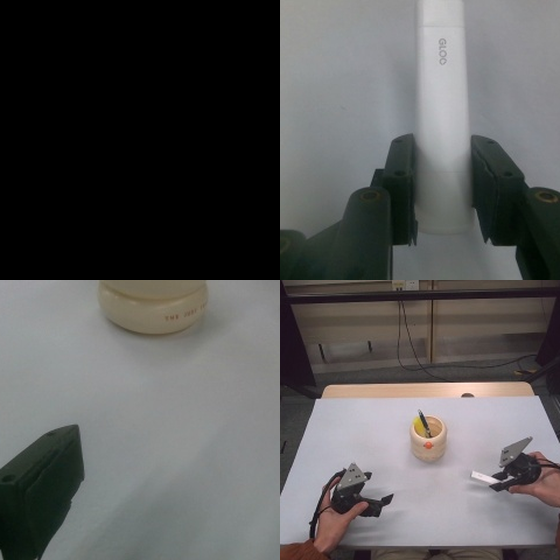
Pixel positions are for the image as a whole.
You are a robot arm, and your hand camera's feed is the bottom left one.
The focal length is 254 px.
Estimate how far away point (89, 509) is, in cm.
13.3
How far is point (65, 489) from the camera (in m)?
0.078
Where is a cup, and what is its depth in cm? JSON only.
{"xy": [153, 307], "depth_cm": 20.1}
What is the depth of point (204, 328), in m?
0.240
